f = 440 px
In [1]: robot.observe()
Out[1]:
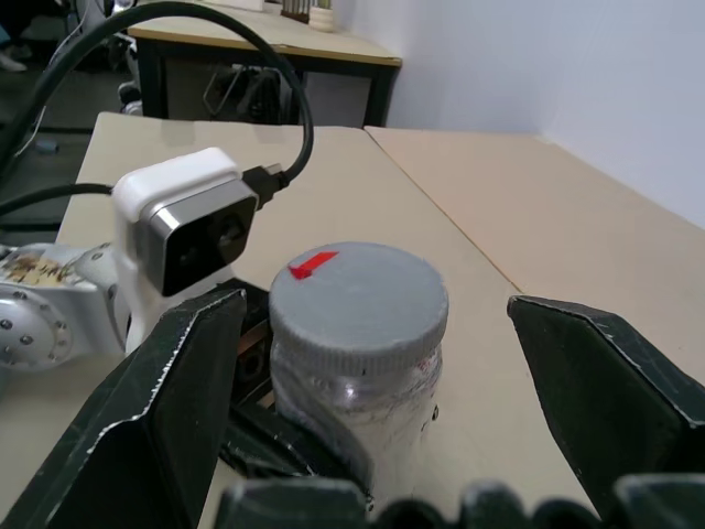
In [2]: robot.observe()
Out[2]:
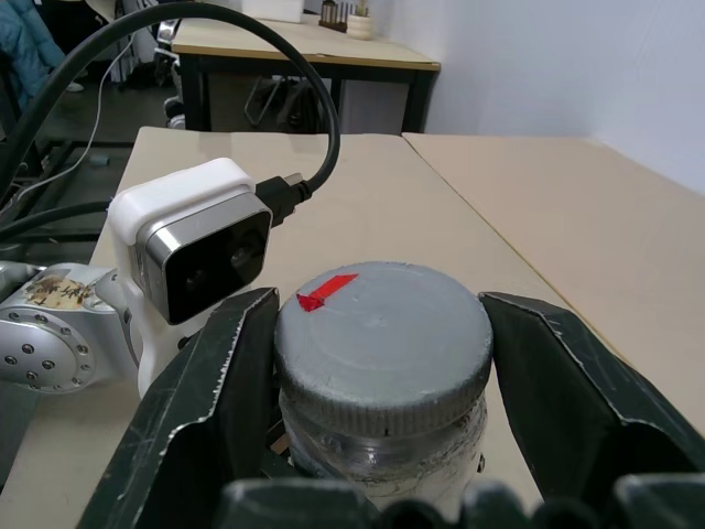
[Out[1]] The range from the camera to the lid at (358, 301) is 116 mm.
